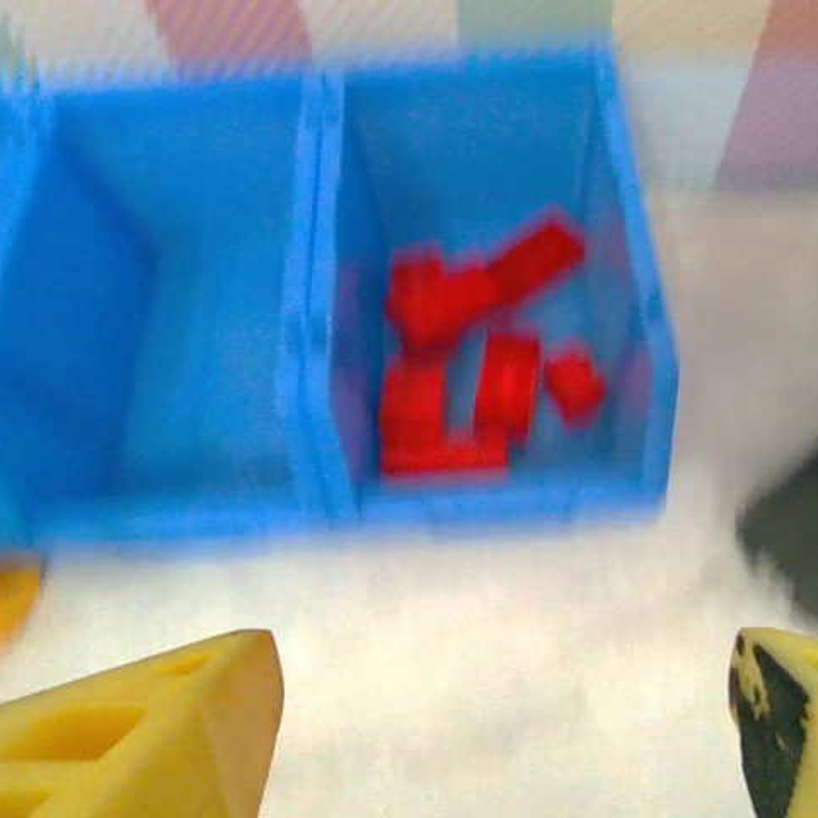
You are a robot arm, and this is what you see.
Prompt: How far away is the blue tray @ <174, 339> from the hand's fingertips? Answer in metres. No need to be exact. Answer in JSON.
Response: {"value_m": 0.38}

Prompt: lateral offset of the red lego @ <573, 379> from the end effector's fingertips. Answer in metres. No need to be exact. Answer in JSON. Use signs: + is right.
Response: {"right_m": 0.04}

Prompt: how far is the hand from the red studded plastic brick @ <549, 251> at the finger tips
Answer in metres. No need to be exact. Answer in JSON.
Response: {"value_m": 0.34}

